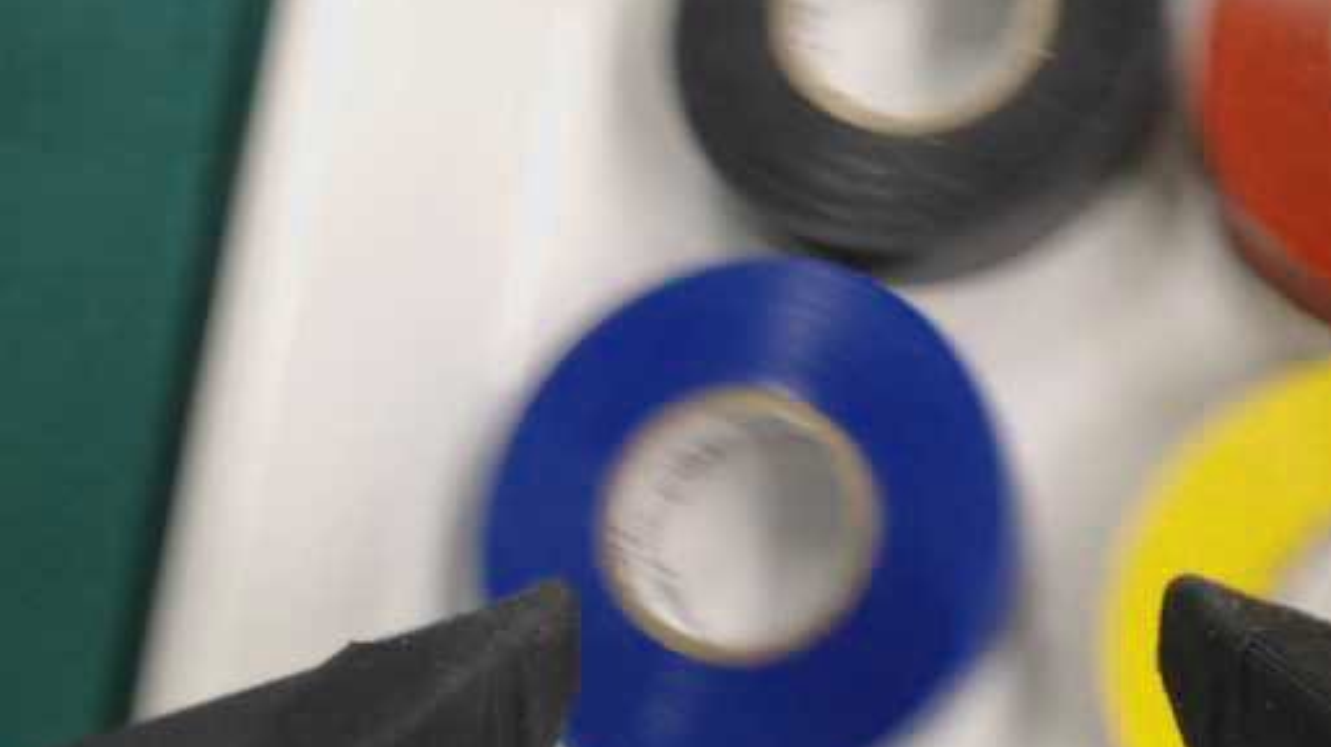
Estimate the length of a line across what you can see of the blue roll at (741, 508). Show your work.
Actual span ≈ 6.9 cm
Endpoints: (631, 302), (868, 745)
Span in the image = sqrt((868 - 631)^2 + (745 - 302)^2) = 502 px
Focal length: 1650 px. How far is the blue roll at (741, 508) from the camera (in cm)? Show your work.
Depth = focal length * actual span / span in the image = 1650 * 6.9 / 502 = 22.7 cm
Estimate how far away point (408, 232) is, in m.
0.23
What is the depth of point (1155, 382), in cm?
22.6
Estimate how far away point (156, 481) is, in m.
0.26
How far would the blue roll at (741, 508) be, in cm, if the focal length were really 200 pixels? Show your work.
Depth = focal length * actual span / span in the image = 200 * 6.9 / 502 = 2.7 cm
